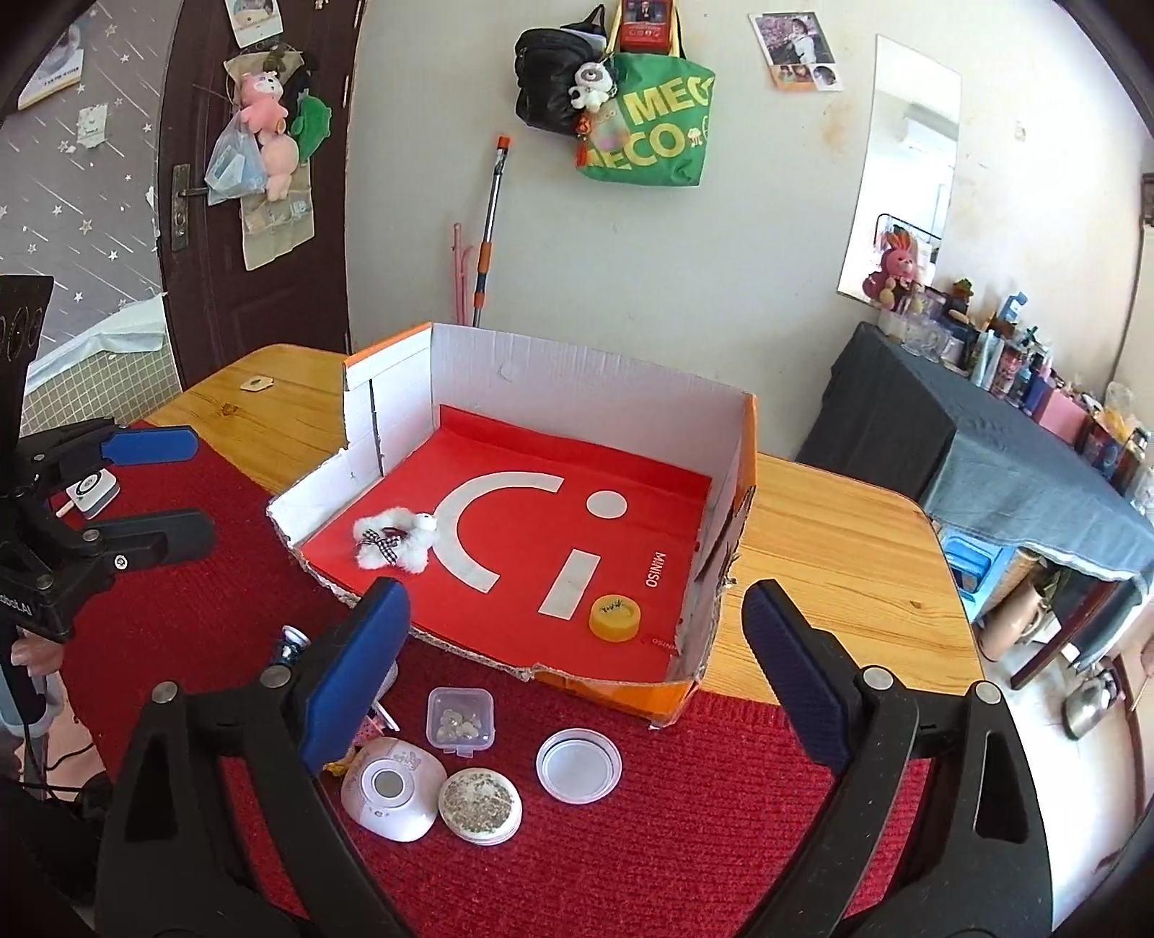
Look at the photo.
> The white plush star is the target. Which way does the white lid have to move in the image to reach it, right or left?
Left
> i need to know: does the white lid go farther from the camera or closer to the camera when it's moved to the white plush star?
Farther
> Taking the yellow cap at (615, 617) as the reference point, is the white plush star to the right or to the left in the picture?
Left
> In the photo, compared with the glitter compact, is the white plush star down or up?
Up
> Seen from the camera, does the white plush star have to move closer or farther to get over to the glitter compact?
Closer
> In comparison to the glitter compact, how is the yellow cap at (615, 617) placed relative to the camera: farther or closer?
Farther
